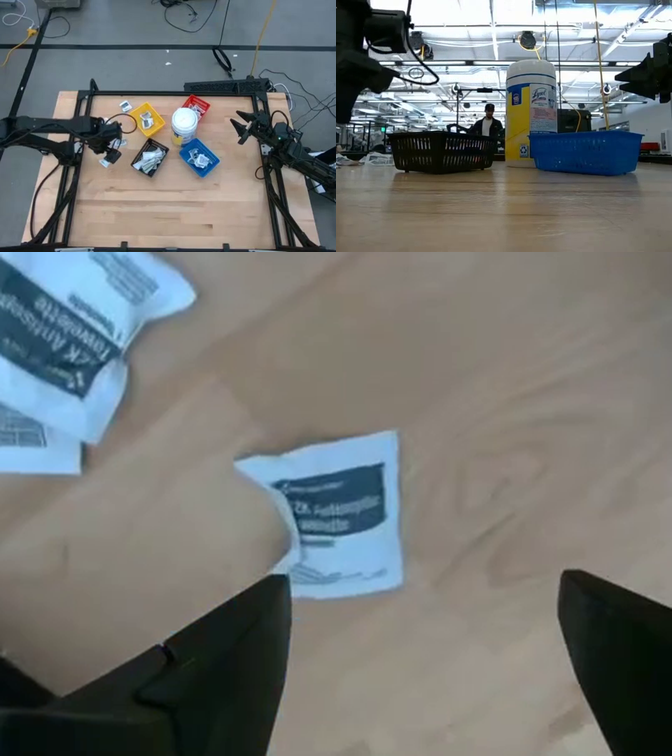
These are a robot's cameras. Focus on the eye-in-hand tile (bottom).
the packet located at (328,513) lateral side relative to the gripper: Left
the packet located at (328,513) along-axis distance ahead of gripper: 5.9 cm
